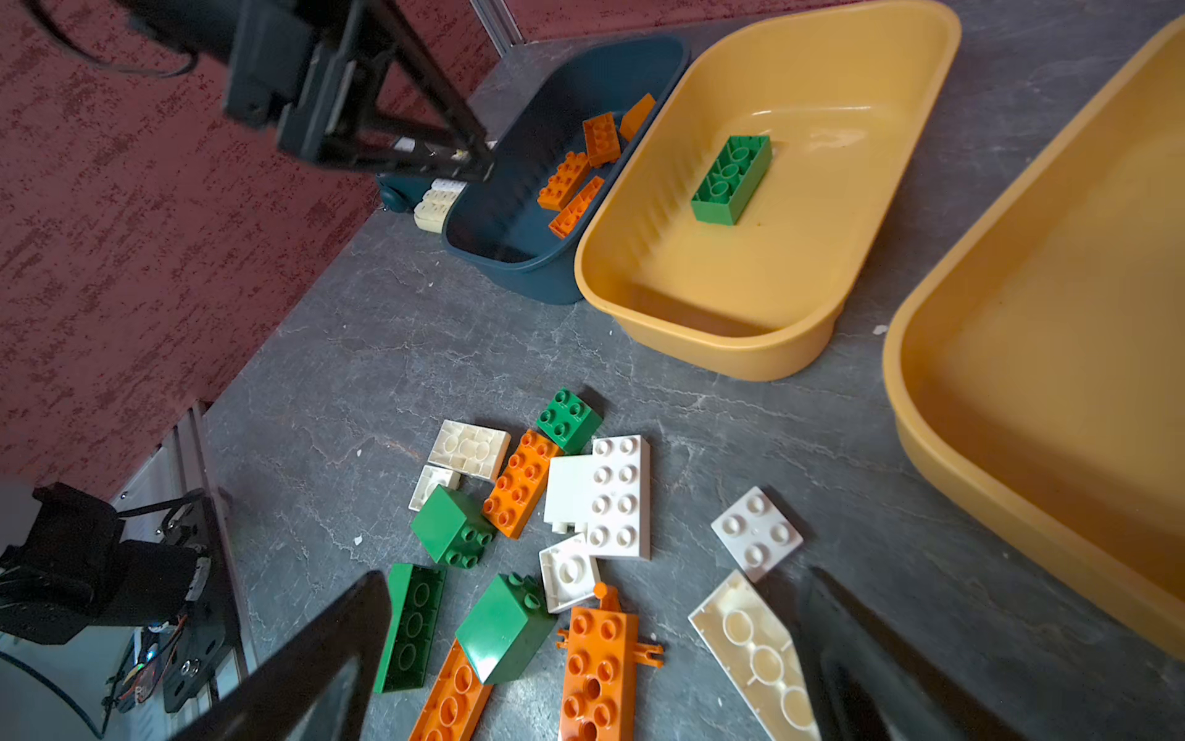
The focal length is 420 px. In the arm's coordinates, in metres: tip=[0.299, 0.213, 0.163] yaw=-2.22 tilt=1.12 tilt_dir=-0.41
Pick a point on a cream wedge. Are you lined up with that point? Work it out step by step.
Cream wedge: pixel (751, 647)
Where the gripper would land if lowered straight down: (707, 637)
Error right in the image ≈ 0.018 m
Error up in the image ≈ -0.004 m
Image right, in the arm's axes = (cos(yaw), sin(yaw)) = (cos(-2.22), sin(-2.22)) = (-0.605, -0.797)
Image up, in the arm's axes = (-sin(yaw), cos(yaw)) = (0.797, -0.605)
Move = error right × image right + error up × image up = 0.018 × (-0.605, -0.797) + (-0.004) × (0.797, -0.605) = (-0.014, -0.012) m
Target = tip + move = (0.299, 0.213) + (-0.014, -0.012) = (0.285, 0.201) m
Distance to move = √((-0.014)² + (-0.012)²) = 0.018 m
Lined up (within 0.02 m)? 0.018 < 0.02, so yes
